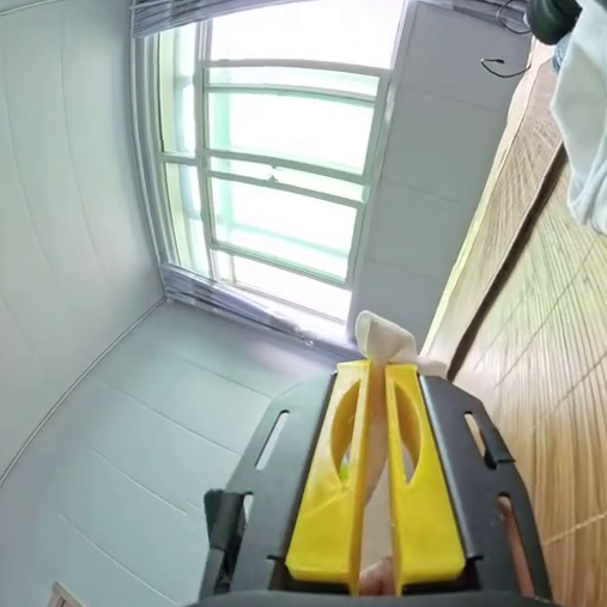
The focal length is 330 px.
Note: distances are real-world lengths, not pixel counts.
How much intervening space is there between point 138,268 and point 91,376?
3.435ft

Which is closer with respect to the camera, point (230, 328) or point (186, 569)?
point (186, 569)

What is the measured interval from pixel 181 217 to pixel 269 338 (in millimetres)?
1406

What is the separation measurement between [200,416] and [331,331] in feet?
4.149

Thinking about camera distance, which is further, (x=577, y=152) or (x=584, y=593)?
(x=577, y=152)

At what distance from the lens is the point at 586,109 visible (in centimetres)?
10.8

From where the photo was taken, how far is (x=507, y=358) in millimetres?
216

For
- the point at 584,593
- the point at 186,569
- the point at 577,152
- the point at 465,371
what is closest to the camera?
the point at 584,593

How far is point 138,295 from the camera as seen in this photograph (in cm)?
314.7

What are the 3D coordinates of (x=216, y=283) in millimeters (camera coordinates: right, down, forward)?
(-806, -203, 3115)

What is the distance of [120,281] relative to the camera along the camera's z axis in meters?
2.905

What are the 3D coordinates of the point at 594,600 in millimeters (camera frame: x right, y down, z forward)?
(74, 76, 40)

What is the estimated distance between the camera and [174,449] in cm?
225.5

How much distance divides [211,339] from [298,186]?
154.1cm

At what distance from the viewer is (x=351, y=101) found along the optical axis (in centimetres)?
186.8

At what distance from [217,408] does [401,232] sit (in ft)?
6.097

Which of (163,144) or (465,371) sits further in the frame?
(163,144)

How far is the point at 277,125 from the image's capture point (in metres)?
2.186

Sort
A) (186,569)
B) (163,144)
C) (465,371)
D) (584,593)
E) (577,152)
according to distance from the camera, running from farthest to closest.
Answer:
(163,144)
(186,569)
(465,371)
(577,152)
(584,593)

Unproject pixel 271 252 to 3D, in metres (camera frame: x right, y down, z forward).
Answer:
(-0.277, -0.434, 2.859)

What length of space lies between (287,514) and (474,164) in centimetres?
199.9

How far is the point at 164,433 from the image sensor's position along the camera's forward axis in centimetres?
235.0

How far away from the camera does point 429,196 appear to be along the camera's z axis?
187.4 centimetres
